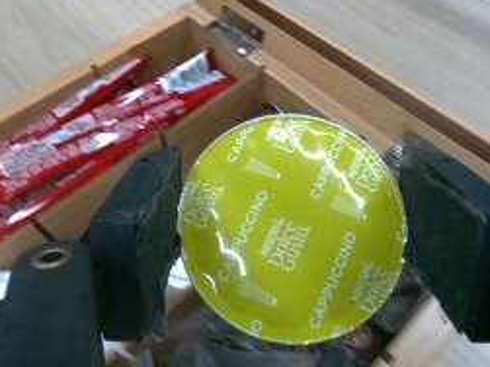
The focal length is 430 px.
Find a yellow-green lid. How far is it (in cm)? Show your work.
Location: (291, 219)
Opposite edges: (292, 116), (292, 342)
Span in pixels = 342 - 116 = 226 px
True span ≈ 4.4 cm
Distance = focal length × true span / span in pixels = 430 × 4.4 / 226 = 8.4 cm
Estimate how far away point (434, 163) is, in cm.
8.6
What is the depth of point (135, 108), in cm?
22.9
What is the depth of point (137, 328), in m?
0.070
